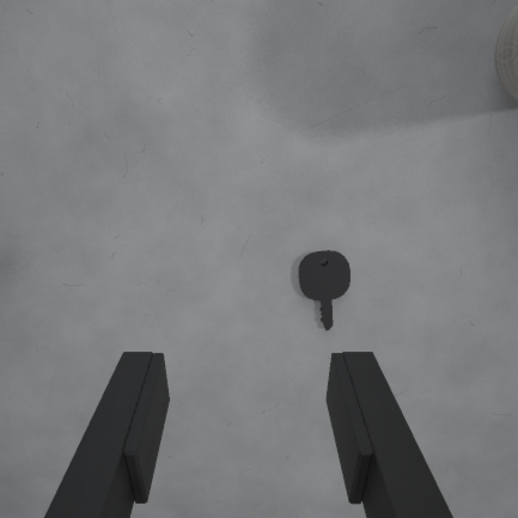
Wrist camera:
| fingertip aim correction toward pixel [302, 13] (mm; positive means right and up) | (25, 78) |
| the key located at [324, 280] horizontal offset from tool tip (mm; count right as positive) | 42 |
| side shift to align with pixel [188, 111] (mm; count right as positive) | -29 |
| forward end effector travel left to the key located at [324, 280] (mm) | 121 |
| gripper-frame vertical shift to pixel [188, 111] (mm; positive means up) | 38 |
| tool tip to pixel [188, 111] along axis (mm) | 141 |
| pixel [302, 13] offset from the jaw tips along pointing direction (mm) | 148 |
